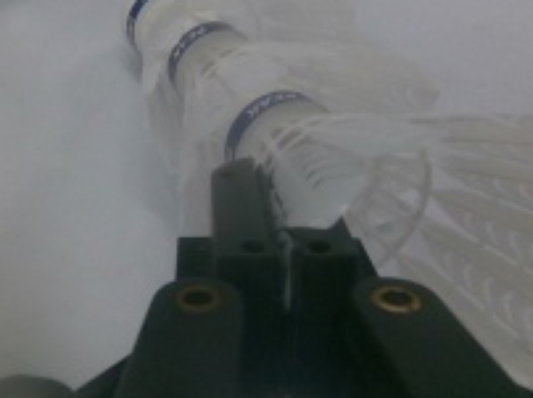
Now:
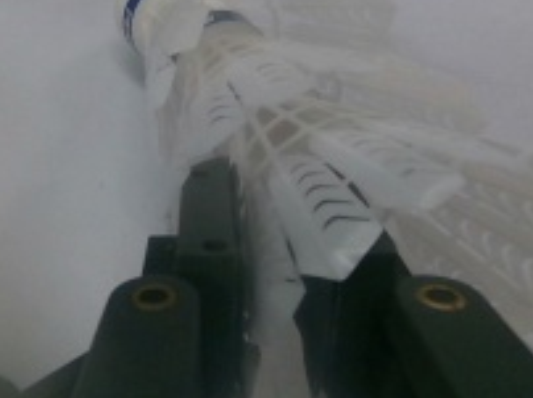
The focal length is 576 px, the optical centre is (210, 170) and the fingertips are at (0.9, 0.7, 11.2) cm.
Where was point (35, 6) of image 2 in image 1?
[52, 15]
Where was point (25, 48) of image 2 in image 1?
[41, 52]
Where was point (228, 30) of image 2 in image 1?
[218, 38]
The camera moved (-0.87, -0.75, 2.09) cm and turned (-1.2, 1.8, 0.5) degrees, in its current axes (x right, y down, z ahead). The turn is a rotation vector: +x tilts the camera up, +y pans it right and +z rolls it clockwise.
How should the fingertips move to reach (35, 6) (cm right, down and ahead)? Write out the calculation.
Same point in image 1: (52, 15)
Lens distortion: small
Corrected for the turn = (52, 15) rotated by (1.2, -1.8, -0.5) degrees = (30, 2)
Shift in x = 30 - 35 = -5 px, too small to triangulate
Estimated depth ~ 20.2 cm
Right of the camera = (x - centre x) * depth / focal length = (35 - 210) * 20.2 / 576 = -6.1 cm
Down from the camera = (y - centre y) * depth / focal length = (6 - 170) * 20.2 / 576 = -5.8 cm
From the fingertips = (right, down, depth) - fingertips = (-6.1, -5.8, 20.2) - (0.9, 0.7, 11.2) = (-7.0, -6.5, 9.0) cm
Between the fingers? no
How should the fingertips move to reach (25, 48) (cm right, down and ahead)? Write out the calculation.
Same point in image 1: (41, 52)
Lens distortion: small
Corrected for the turn = (41, 52) rotated by (1.2, -1.8, -0.5) degrees = (19, 40)
Shift in y = 40 - 48 = -8 px, too small to triangulate
Estimated depth ~ 19.0 cm
Right of the camera = (x - centre x) * depth / focal length = (25 - 210) * 19.0 / 576 = -6.1 cm
Down from the camera = (y - centre y) * depth / focal length = (48 - 170) * 19.0 / 576 = -4.0 cm
From the fingertips = (right, down, depth) - fingertips = (-6.1, -4.0, 19.0) - (0.9, 0.7, 11.2) = (-7.0, -4.7, 7.8) cm
Between the fingers? no
